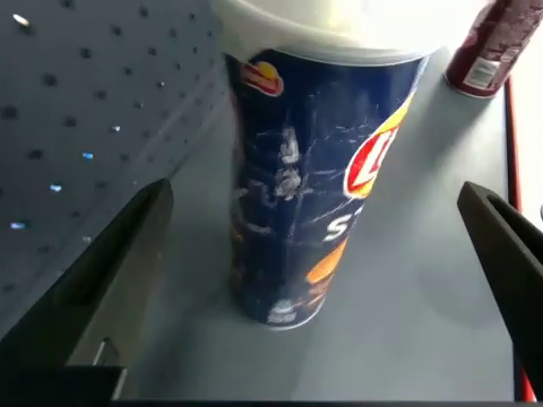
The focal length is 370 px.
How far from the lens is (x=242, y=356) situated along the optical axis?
238 millimetres

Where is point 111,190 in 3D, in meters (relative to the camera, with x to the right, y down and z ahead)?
(-0.109, -0.009, 0.257)

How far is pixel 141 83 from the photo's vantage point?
25.6cm

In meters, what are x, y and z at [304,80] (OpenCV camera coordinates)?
(0.008, -0.031, 0.093)

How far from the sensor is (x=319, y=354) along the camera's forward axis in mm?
239

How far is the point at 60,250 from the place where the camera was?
0.746ft

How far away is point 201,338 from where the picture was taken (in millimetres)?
245

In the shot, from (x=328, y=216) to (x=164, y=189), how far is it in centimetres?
5.9

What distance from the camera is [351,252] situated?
0.287 m

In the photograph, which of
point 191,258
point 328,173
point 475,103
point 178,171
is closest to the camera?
point 328,173

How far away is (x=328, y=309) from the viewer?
25.8 cm

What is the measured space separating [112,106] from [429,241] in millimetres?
250

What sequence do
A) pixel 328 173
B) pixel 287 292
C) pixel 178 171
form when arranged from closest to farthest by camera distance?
pixel 328 173
pixel 287 292
pixel 178 171

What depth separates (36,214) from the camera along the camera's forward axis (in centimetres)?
20.2

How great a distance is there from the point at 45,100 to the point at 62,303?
14.7cm

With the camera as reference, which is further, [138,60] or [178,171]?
[178,171]

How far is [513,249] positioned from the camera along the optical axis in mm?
93

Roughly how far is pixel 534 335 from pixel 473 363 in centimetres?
18.1

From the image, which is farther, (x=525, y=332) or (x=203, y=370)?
(x=203, y=370)

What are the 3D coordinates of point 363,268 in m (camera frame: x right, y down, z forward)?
(0.070, 0.050, 0.278)

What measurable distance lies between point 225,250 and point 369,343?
0.405 ft

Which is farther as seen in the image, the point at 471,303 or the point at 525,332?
the point at 471,303

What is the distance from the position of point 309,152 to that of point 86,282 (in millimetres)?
68
